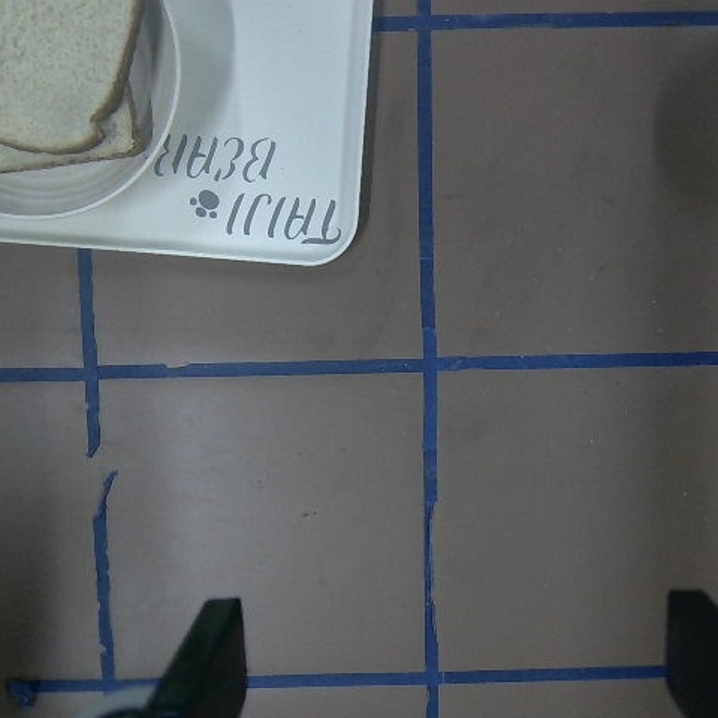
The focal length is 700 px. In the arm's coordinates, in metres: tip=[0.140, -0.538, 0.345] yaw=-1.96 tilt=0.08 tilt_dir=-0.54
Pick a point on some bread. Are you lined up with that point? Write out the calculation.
Bread: at (36, 62)
Going straight down, the gripper lands at: (412, 423)
Error right in the picture ≈ -0.233 m
Error up in the picture ≈ 0.244 m
Picture right, in the arm's axes = (cos(yaw), sin(yaw)) = (cos(-1.96), sin(-1.96)) = (-0.379, -0.925)
Picture up, in the arm's axes = (-sin(yaw), cos(yaw)) = (0.925, -0.379)
Move = error right × picture right + error up × picture up = -0.233 × (-0.379, -0.925) + 0.244 × (0.925, -0.379) = (0.314, 0.123) m
Goal = tip + move = (0.140, -0.538) + (0.314, 0.123) = (0.454, -0.415) m
Length of the move = √(0.314² + 0.123²) = 0.337 m
Lined up (within 0.02 m)? 0.337 ≥ 0.02, so no
